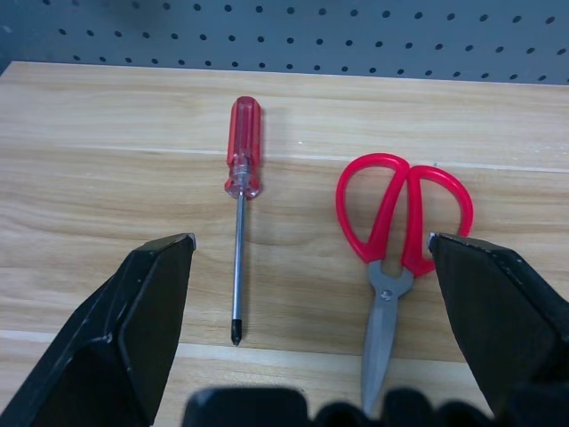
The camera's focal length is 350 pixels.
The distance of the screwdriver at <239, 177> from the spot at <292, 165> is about 1.7 inches.
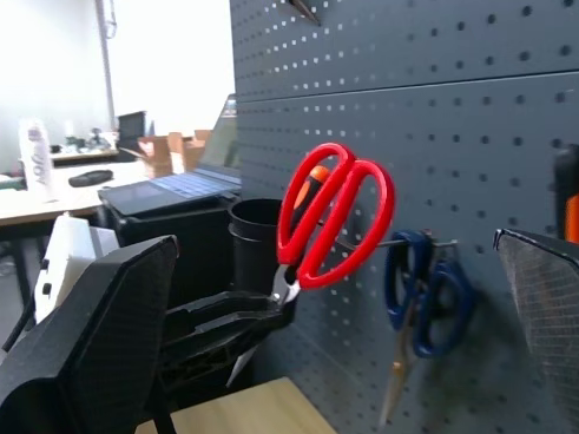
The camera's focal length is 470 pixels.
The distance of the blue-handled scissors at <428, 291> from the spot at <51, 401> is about 10.7 inches.
